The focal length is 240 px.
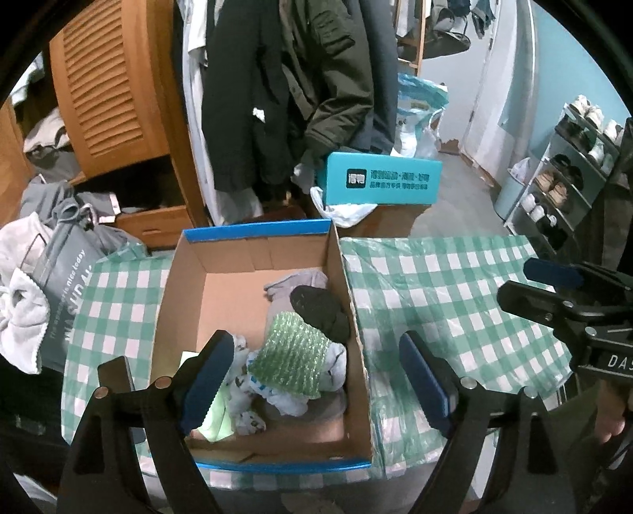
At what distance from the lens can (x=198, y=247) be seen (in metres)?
0.349

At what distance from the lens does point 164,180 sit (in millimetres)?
836

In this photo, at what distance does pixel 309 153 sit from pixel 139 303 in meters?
0.503

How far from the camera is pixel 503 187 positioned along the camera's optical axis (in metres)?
1.106

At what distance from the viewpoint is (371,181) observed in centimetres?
57.9

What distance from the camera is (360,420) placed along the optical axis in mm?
214

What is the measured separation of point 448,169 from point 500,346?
59.49 inches

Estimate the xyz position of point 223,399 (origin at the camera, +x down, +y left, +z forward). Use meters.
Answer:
(0.165, 0.113, 0.253)

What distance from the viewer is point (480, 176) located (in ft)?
4.753

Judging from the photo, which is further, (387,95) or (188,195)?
(188,195)

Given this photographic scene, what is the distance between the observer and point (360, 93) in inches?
16.84

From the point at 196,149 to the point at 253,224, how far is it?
1.440 ft

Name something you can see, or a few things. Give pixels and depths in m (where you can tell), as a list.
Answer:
- wooden louvred wardrobe (111, 87)
- shoe rack (566, 174)
- grey bag (71, 293)
- teal box (380, 180): 0.581 m
- pale green cloth (218, 419): 0.243 m
- green checked tablecloth (455, 285): 0.427 m

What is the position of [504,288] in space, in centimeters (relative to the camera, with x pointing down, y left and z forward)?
(1.2, -10.9, 10.9)

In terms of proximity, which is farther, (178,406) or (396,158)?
(396,158)

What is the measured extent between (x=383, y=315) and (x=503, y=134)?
178.5cm

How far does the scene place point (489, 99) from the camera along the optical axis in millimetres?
1100

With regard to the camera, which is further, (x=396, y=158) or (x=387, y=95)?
(x=396, y=158)
